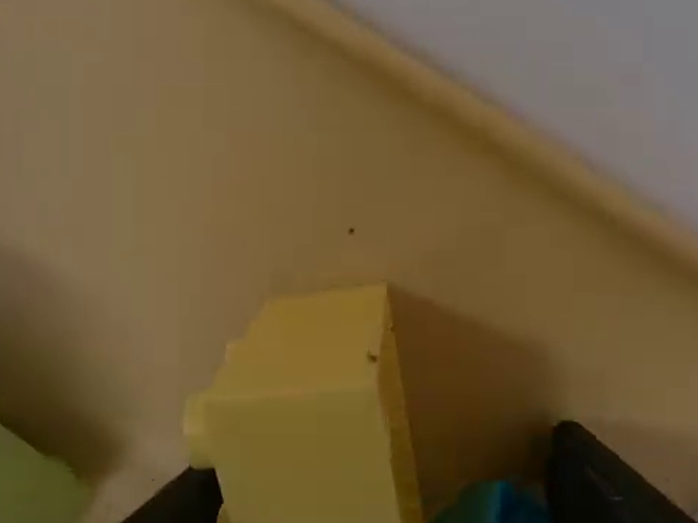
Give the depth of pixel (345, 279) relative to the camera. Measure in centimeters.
9.4cm
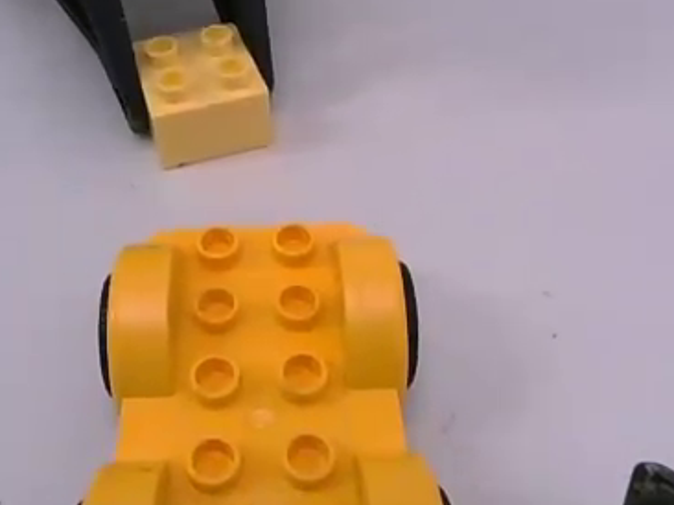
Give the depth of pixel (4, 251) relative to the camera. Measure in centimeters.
17.7cm
